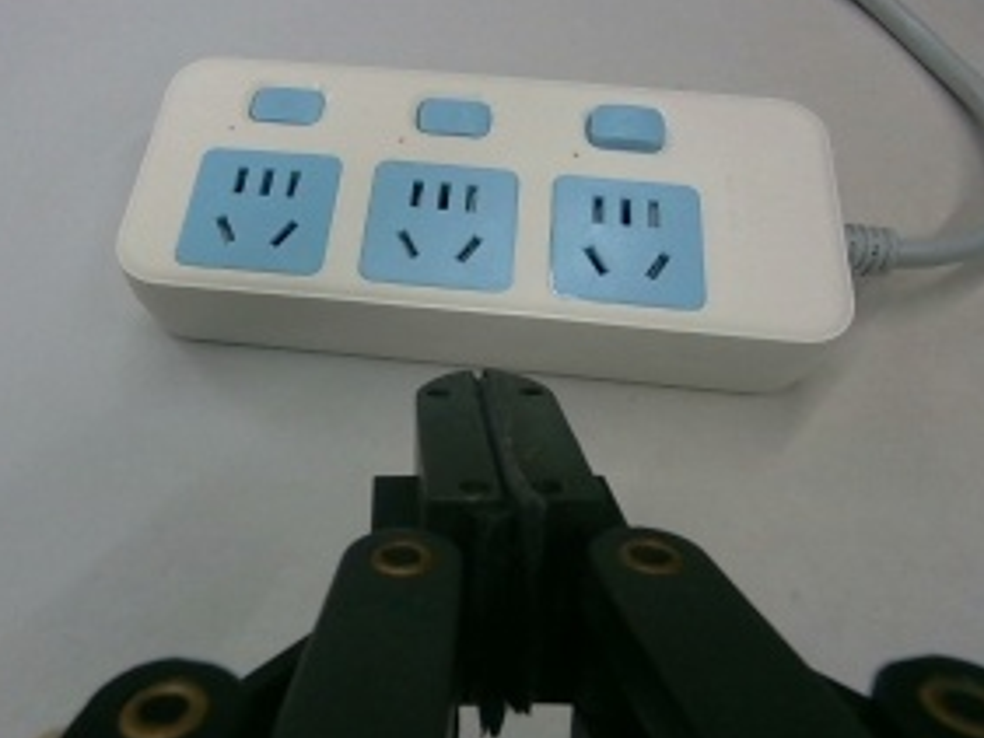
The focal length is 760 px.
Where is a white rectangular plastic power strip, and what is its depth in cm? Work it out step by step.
Location: (449, 218)
Edges: (134, 196), (846, 252)
Size in the image = √((846 − 134)² + (252 − 196)²) = 714 px
Real size ≈ 16.7 cm
Distance = focal length × real size ÷ size in the image = 760 × 16.7 ÷ 714 = 17.8 cm
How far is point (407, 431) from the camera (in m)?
0.19
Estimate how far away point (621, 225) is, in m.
0.18
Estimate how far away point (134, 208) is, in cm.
17.9
